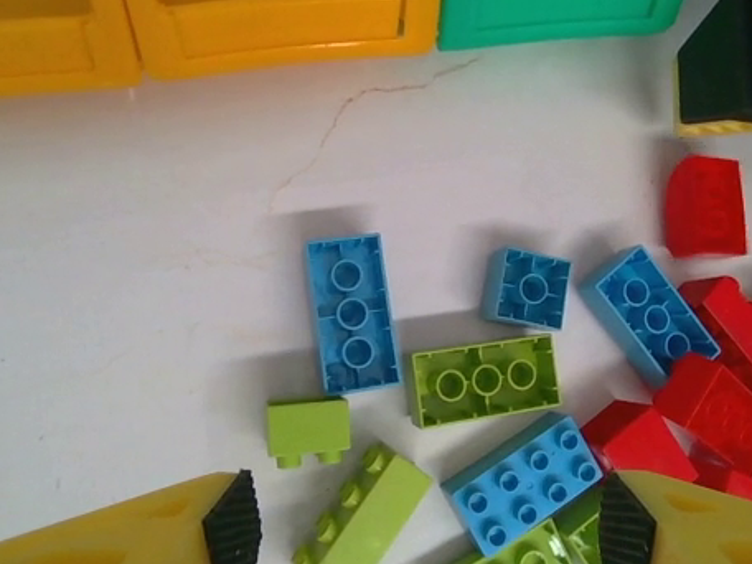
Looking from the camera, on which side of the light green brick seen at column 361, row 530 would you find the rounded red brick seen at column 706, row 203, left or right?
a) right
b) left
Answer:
a
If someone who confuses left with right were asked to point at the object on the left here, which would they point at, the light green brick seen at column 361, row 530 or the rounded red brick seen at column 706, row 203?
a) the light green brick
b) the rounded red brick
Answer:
b
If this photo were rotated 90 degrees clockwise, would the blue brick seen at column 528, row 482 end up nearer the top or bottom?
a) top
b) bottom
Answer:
b
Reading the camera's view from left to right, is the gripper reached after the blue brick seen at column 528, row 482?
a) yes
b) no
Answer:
b
